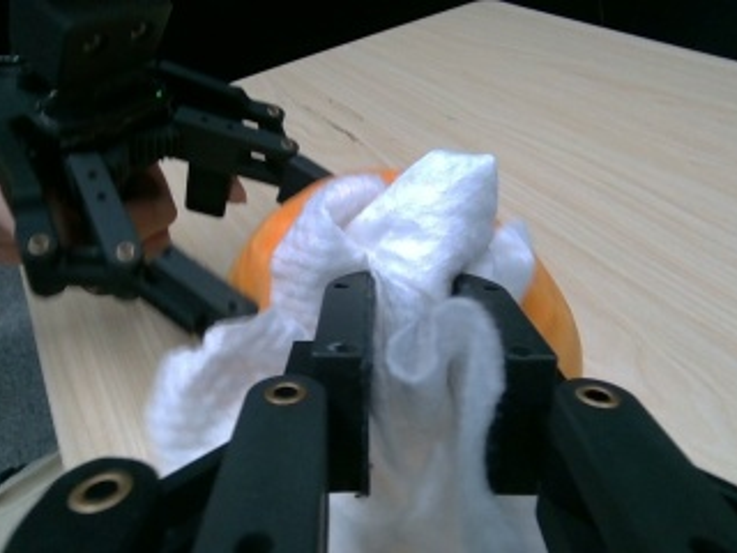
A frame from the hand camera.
[request] How far does the camera sit from the spot at (x=662, y=215) (inches)?
[reply] 12.3
[request] what depth is the spot at (x=422, y=521) at
Report lengths in inches.
[reply] 3.3
[request] the depth at the spot at (x=72, y=404) (inches)?
[reply] 9.8
[request] Need to know the nearer one: the spot at (x=224, y=365) or the spot at (x=413, y=28).
[reply] spot at (x=224, y=365)
[request] what is distance of the spot at (x=346, y=114) to the camera
Report lengths in inches.
[reply] 17.8
[request] What is the direct line distance between the spot at (x=224, y=365) and the spot at (x=346, y=114) (inches)?
[reply] 15.1
